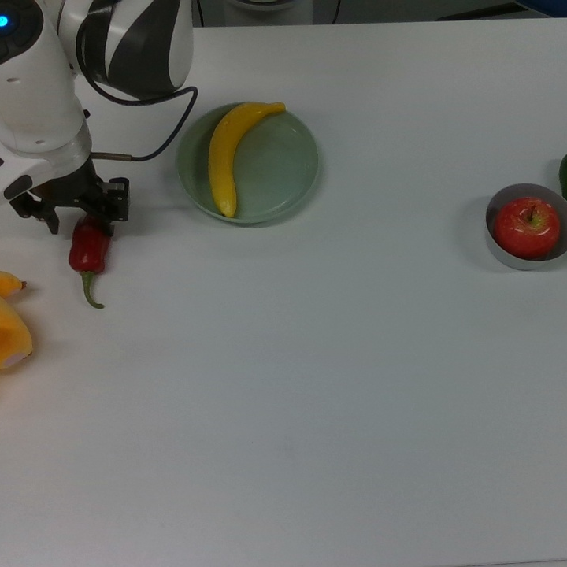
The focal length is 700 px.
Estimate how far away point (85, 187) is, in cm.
79.5
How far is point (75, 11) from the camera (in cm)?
65.8
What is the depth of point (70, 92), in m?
0.670
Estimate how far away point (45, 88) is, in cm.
63.2
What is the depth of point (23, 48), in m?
0.597
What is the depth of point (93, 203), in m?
0.862
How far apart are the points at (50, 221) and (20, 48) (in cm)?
32.2
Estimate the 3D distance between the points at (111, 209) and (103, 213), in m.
0.015
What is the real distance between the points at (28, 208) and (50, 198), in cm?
9.0
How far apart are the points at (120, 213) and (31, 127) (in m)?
0.214
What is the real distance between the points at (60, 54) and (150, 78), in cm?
8.3
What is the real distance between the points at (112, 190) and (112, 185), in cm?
0.6
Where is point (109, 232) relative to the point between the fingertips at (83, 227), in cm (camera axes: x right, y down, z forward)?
3.6, 0.7, -0.7
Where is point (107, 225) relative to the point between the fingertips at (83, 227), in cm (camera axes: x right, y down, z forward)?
3.9, -0.1, -2.4
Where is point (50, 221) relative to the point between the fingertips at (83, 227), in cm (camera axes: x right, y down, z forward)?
-2.8, -0.5, -3.6
